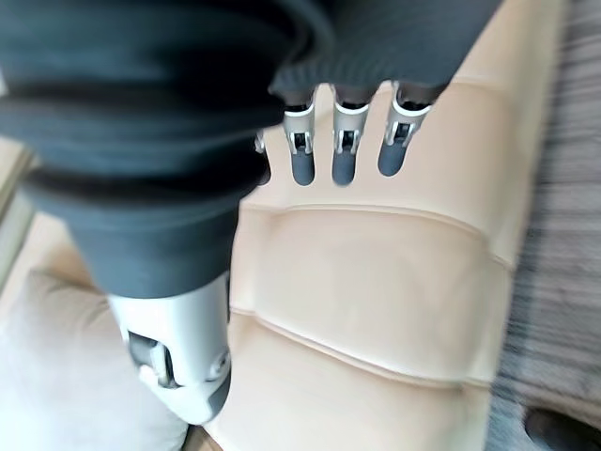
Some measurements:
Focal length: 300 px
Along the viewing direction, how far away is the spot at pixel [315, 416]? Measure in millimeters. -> 356
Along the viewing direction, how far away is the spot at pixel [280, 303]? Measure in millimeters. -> 443
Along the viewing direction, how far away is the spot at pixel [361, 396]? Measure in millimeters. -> 334
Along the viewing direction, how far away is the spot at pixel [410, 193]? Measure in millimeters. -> 376
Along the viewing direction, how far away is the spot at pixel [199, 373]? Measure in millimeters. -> 78
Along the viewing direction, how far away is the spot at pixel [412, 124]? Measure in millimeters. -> 134
